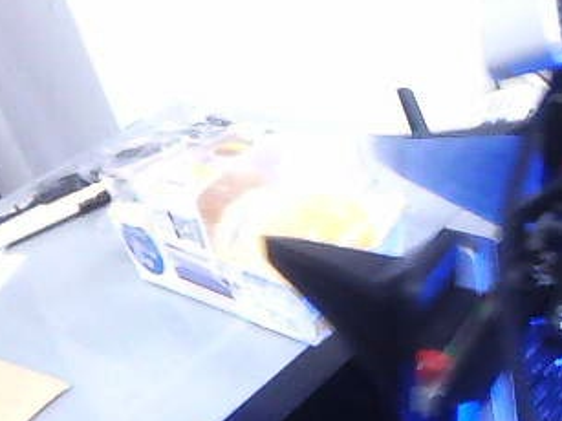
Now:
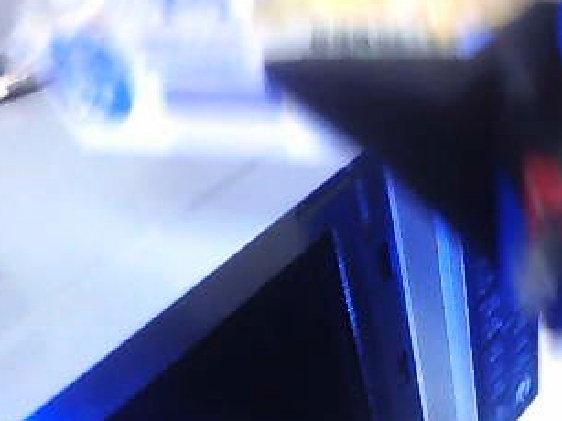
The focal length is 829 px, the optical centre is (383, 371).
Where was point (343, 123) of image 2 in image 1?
moved
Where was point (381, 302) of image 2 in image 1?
hidden
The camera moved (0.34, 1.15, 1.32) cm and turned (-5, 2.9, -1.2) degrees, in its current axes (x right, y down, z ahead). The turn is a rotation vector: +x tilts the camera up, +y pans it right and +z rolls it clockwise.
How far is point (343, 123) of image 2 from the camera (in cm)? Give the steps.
In image 1: it moved, so can't triangulate
Depth ≈ 19.0 cm
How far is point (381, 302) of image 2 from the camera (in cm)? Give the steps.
In image 1: hidden, so can't triangulate
Depth ≈ 44.4 cm
